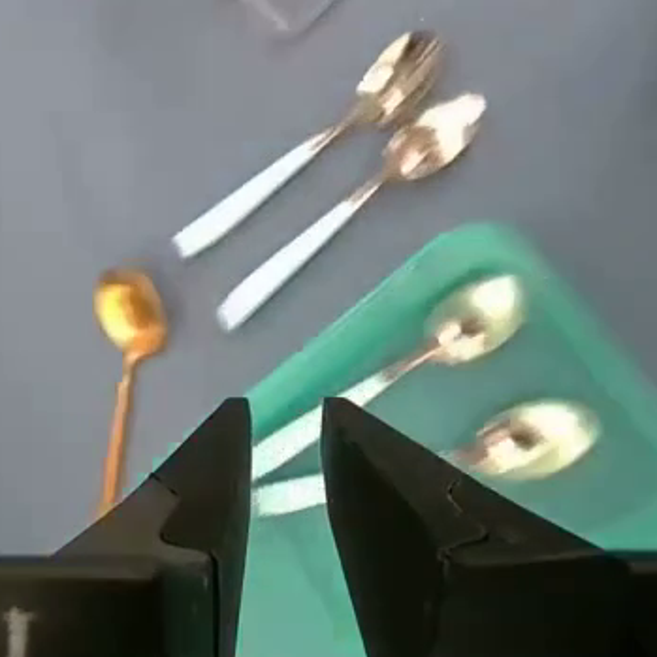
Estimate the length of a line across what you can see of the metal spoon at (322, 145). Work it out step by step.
Real size ~ 14.6 cm
Edges: (208, 248), (439, 42)
Size in the image = sqrt((439 - 208)**2 + (248 - 42)**2) = 310 px
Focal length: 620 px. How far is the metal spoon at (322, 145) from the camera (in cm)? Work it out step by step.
Distance = focal length * real size / size in the image = 620 * 14.6 / 310 = 29.2 cm
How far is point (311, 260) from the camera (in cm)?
30.1
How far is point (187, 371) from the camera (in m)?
0.34
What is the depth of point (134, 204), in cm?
35.8
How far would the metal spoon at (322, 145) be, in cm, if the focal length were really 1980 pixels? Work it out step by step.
Distance = focal length * real size / size in the image = 1980 * 14.6 / 310 = 93.3 cm
